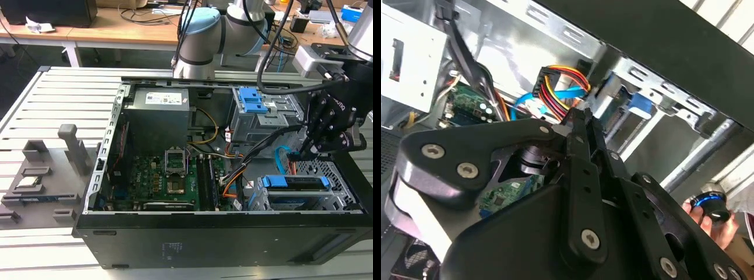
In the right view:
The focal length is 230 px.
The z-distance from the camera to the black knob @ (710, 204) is 41.1 cm.
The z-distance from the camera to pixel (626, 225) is 8.3 cm.
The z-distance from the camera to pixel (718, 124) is 16.6 cm.
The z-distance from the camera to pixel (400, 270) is 31.1 cm.
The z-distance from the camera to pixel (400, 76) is 15.6 cm.
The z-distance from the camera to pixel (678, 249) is 9.5 cm.
